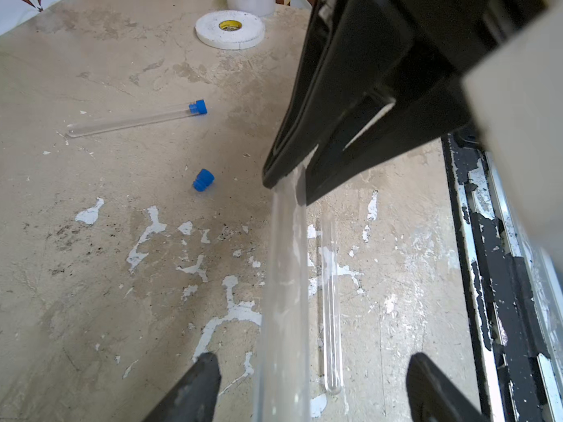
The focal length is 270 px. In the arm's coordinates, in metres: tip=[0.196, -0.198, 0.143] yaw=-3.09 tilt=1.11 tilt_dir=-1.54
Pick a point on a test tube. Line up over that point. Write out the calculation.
Test tube: pixel (94, 127)
Where the gripper would land: (306, 400)
Gap right in the image ≈ -0.269 m
Gap up in the image ≈ 0.269 m
Image right, in the arm's axes = (cos(yaw), sin(yaw)) = (cos(-3.09), sin(-3.09)) = (-0.999, -0.052)
Image up, in the arm's axes = (-sin(yaw), cos(yaw)) = (0.052, -0.999)
Move = gap right × image right + gap up × image up = -0.269 × (-0.999, -0.052) + 0.269 × (0.052, -0.999) = (0.283, -0.255) m
Goal = tip + move = (0.196, -0.198) + (0.283, -0.255) = (0.479, -0.453) m
Distance to move = √(0.283² + (-0.255)²) = 0.381 m
Lined up before the move (within 0.02 m)? 0.381 ≥ 0.02, so no
